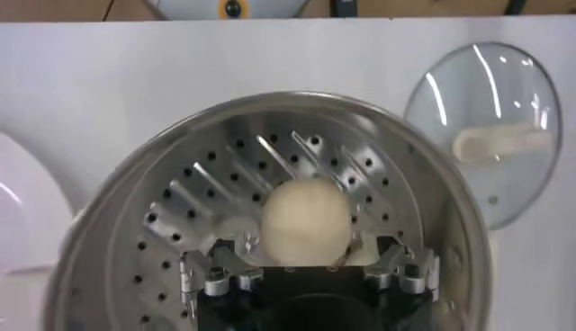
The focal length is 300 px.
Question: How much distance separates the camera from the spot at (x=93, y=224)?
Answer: 0.184 m.

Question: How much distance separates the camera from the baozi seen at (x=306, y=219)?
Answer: 0.215 m.

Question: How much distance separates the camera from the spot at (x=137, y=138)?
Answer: 0.358 m.

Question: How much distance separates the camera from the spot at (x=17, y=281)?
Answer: 0.177 m.

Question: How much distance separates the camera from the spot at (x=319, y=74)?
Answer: 0.394 m.

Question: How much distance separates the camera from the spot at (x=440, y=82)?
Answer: 0.432 m.

